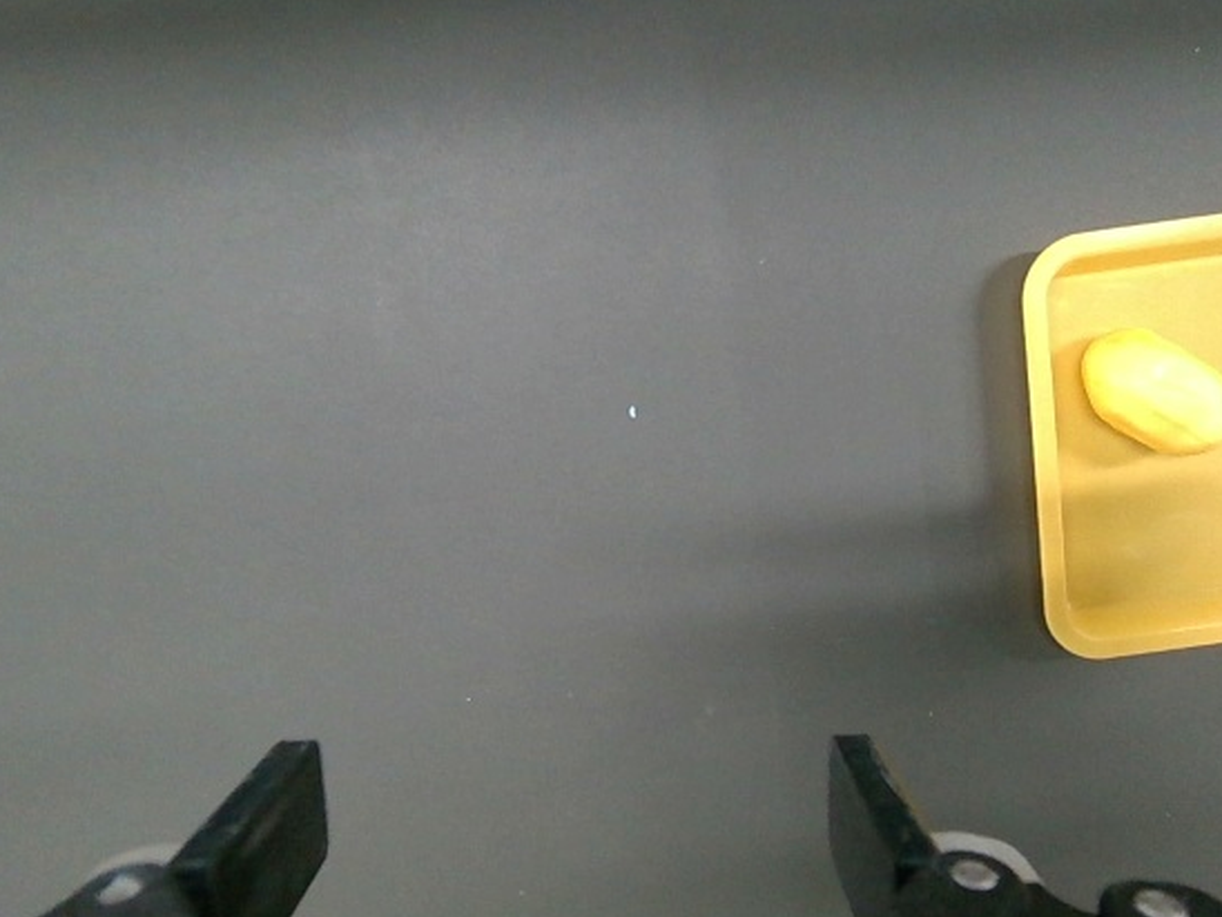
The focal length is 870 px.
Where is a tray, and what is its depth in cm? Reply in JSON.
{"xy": [1203, 547], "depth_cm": 55.3}
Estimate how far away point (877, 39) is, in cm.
51.5
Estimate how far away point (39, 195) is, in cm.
52.7
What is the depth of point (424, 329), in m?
0.538
